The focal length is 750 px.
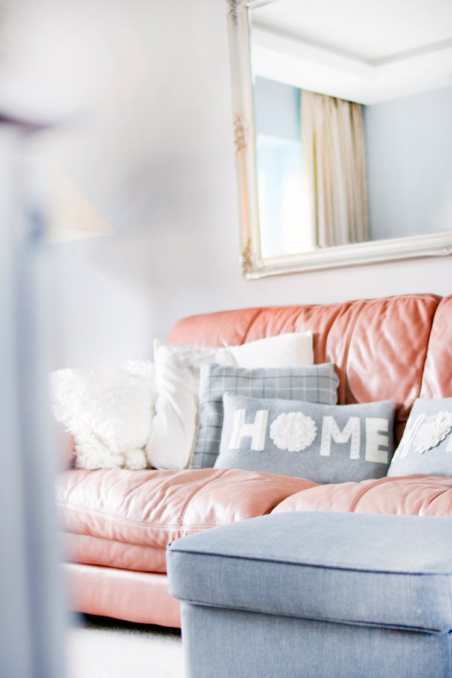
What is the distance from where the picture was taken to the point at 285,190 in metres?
2.86

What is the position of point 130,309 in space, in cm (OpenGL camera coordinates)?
(-43, 13, -338)

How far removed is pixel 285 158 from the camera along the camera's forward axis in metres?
2.86

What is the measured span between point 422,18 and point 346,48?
275 millimetres

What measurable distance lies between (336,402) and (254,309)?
603mm

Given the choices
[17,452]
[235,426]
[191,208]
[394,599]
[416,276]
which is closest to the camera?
[17,452]

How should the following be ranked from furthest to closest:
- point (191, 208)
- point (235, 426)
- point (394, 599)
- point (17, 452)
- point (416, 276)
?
point (191, 208), point (416, 276), point (235, 426), point (394, 599), point (17, 452)

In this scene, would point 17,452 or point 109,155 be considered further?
point 109,155

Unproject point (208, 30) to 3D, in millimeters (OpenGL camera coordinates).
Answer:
(-73, 1264, -3092)

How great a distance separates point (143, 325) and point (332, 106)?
125 cm

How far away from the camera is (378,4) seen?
2.60 metres

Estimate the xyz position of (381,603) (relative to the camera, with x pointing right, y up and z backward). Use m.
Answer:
(0.21, -0.37, -1.04)

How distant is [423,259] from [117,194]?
4.76 ft

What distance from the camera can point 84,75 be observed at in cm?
34

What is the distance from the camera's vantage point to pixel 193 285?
3166 millimetres

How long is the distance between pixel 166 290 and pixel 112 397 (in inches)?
40.0

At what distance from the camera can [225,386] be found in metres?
2.33

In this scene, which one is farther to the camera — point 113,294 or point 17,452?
point 113,294

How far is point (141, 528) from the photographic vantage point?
73.0 inches

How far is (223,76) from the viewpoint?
10.0 feet

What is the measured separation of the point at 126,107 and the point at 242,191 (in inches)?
29.1

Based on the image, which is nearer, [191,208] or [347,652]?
[347,652]

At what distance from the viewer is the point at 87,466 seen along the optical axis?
7.25 feet
